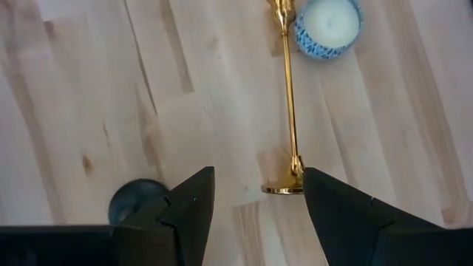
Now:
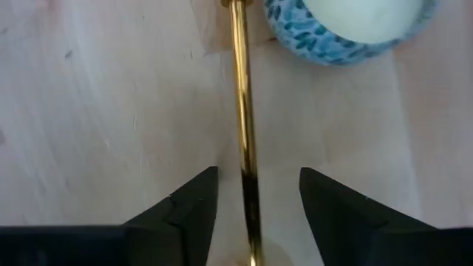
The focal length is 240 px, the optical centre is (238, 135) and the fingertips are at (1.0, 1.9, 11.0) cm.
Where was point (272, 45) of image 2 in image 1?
[299, 53]
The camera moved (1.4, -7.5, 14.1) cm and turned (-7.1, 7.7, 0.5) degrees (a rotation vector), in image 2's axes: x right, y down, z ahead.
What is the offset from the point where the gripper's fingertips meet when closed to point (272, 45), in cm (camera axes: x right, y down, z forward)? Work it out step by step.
Match in image 1: (299, 53)
Lens distortion: small, but the point shifts too little to triangulate reliably
Estimated depth ≈ 10.9 cm
Right of the camera = (x - centre x) × depth / focal length = (272 - 238) × 10.9 / 240 = 1.5 cm
Down from the camera = (y - centre y) × depth / focal length = (45 - 135) × 10.9 / 240 = -4.1 cm
Offset = (right, down, depth) - fingertips = (1.5, -4.1, 10.9) - (1.0, 1.9, 11.0) = (0.5, -6.0, -0.1) cm
Would the fingertips close on that exact spot? no
